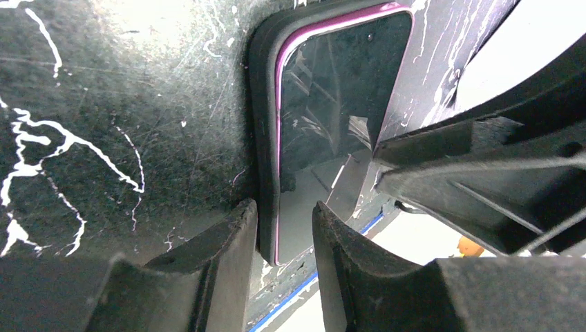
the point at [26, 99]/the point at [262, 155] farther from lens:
the point at [262, 155]
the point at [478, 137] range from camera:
15.8 centimeters
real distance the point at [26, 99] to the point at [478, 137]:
18.5 centimeters
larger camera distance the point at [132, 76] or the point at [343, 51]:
the point at [343, 51]
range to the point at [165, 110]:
8.9 centimeters
